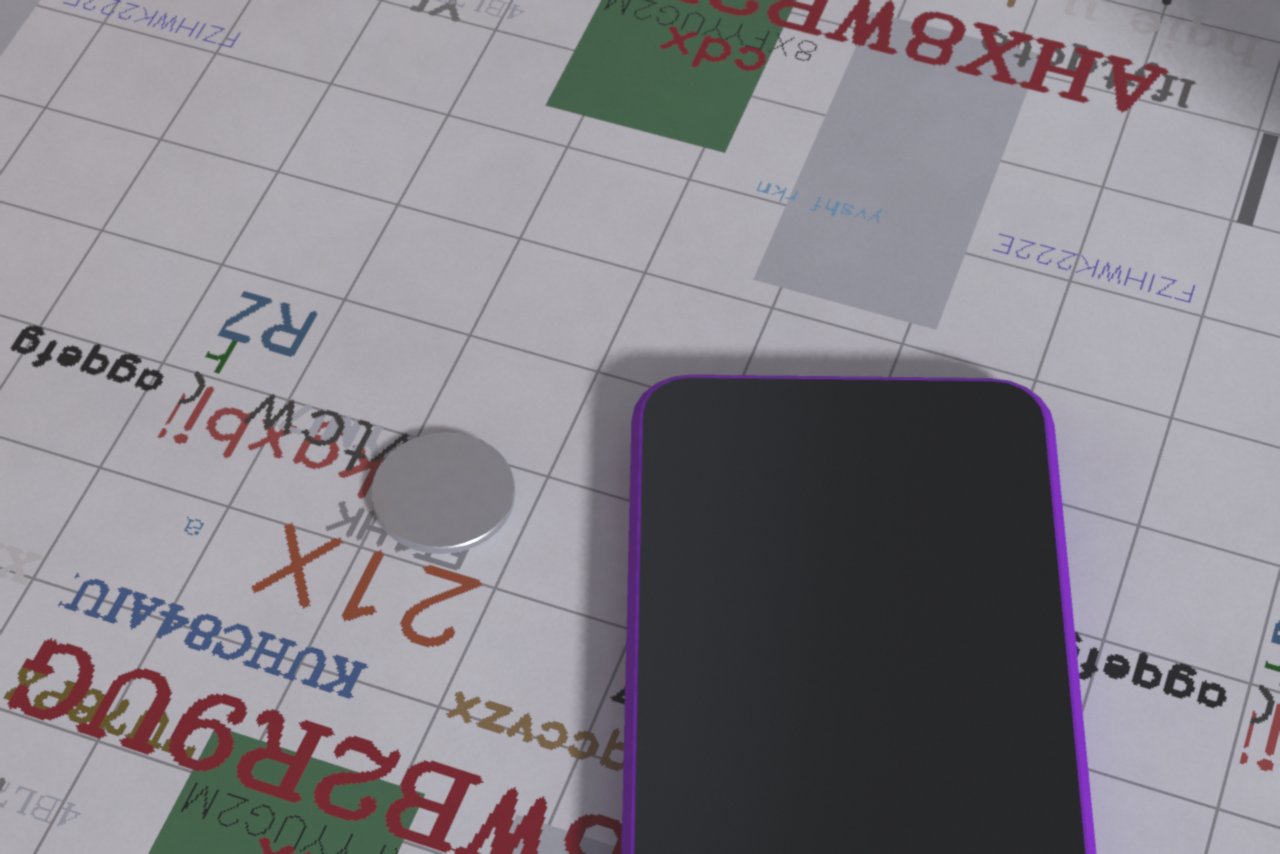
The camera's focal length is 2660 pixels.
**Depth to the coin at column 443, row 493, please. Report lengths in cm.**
46 centimeters

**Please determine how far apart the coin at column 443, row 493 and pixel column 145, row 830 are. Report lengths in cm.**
8 centimeters

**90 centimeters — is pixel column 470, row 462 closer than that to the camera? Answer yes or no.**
yes

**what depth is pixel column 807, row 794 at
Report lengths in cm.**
41 centimeters

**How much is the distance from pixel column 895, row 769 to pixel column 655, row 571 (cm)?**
5 centimeters

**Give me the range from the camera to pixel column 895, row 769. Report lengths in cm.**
42 centimeters

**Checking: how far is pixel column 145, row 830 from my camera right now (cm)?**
42 centimeters

